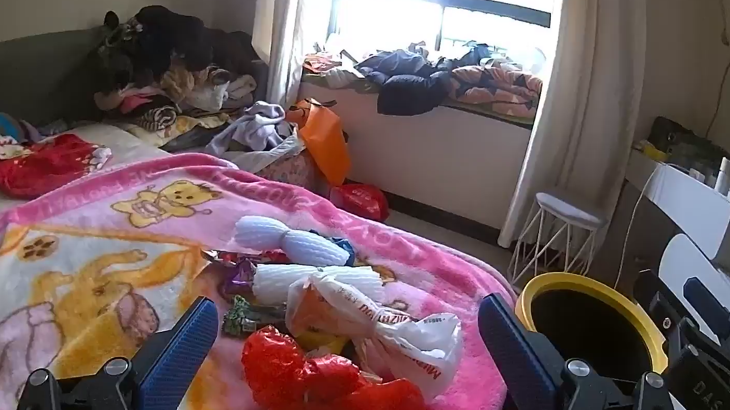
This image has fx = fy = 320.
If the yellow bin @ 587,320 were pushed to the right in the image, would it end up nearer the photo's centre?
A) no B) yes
A
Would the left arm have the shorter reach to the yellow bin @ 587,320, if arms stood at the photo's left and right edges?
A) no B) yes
A
